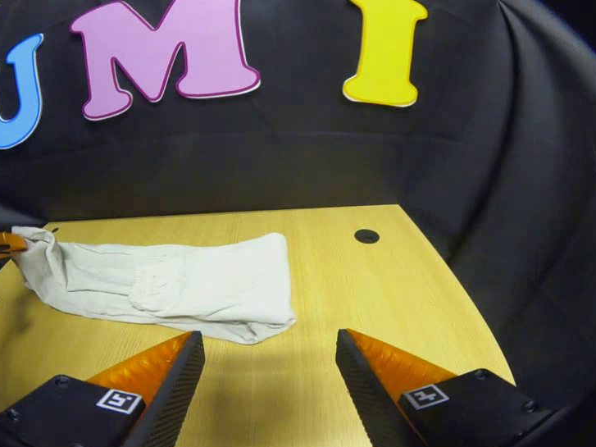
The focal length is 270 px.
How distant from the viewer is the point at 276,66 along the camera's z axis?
1.306 feet

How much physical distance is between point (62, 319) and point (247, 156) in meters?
0.55

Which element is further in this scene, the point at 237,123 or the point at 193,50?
the point at 237,123

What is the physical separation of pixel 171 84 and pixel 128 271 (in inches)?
16.44

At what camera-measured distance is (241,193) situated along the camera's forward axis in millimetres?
591

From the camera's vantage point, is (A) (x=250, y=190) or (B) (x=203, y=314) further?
(A) (x=250, y=190)

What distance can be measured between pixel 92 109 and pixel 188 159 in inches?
10.19

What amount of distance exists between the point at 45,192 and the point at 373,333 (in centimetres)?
87.3

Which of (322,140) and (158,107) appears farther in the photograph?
(322,140)

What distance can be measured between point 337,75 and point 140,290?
56.8 cm

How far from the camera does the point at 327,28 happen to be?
353 mm

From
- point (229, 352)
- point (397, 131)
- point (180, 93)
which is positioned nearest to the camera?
point (229, 352)

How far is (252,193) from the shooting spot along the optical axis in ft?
1.95

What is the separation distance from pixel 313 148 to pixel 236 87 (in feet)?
0.69

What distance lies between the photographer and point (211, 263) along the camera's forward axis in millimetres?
434

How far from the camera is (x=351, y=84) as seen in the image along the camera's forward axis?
0.44 m

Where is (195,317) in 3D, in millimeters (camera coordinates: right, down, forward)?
(-154, 166, 357)

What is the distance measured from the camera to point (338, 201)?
64.2 centimetres

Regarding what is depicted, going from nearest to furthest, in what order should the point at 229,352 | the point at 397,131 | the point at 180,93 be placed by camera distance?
the point at 229,352
the point at 180,93
the point at 397,131

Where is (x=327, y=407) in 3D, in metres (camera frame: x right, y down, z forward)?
(0.047, 0.262, 0.254)

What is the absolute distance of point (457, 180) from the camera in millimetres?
583

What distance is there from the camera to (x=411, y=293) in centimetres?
42.0

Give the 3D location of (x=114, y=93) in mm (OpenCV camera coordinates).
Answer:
(-349, -293, 359)
